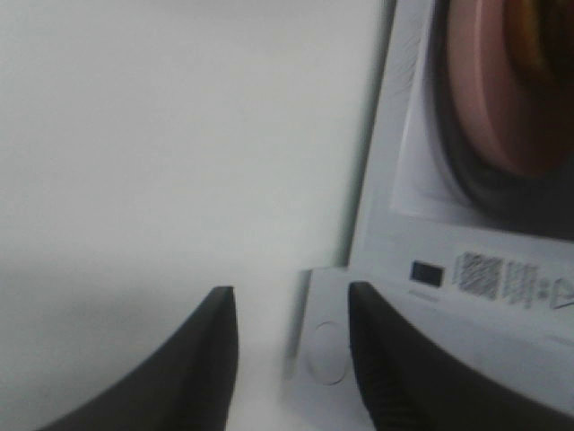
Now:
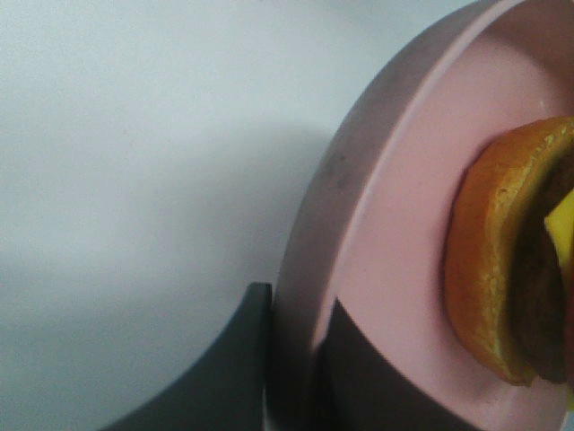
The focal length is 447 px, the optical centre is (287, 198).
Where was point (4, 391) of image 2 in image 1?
out of view
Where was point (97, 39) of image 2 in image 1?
out of view
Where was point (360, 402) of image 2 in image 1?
on the gripper
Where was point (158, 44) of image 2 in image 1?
out of view
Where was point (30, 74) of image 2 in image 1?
out of view
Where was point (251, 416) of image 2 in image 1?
on the gripper
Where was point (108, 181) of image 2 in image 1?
out of view
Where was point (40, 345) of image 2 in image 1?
out of view
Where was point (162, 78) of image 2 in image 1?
out of view
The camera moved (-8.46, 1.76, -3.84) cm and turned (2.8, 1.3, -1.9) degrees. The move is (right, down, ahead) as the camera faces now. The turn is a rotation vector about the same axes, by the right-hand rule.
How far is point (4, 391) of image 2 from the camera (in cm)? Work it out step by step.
In image 1: out of view, so can't triangulate
Depth by eye ≈ 19.3 cm
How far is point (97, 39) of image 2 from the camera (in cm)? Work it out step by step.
In image 1: out of view, so can't triangulate
Depth by eye ≈ 20.6 cm
